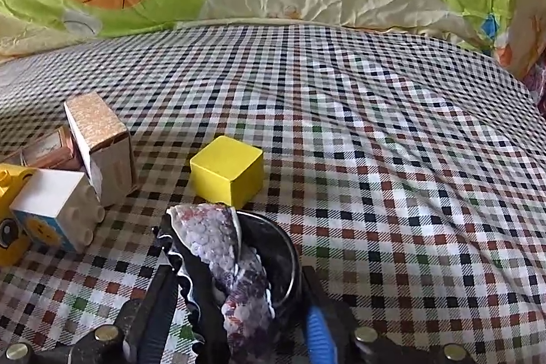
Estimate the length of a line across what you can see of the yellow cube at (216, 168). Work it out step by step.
Actual size ~ 4.2 cm
Edge pixels: (190, 158), (263, 186)
Apparent size = sqrt((263 - 190)**2 + (186 - 158)**2) = 78 px
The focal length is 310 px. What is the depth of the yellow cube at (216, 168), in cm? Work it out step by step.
Depth = focal length * actual size / apparent size = 310 * 4.2 / 78 = 16.7 cm
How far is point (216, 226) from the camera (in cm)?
11.5
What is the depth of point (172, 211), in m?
0.125
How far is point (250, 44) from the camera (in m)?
0.340
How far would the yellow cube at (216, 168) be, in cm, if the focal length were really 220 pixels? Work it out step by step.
Depth = focal length * actual size / apparent size = 220 * 4.2 / 78 = 11.8 cm
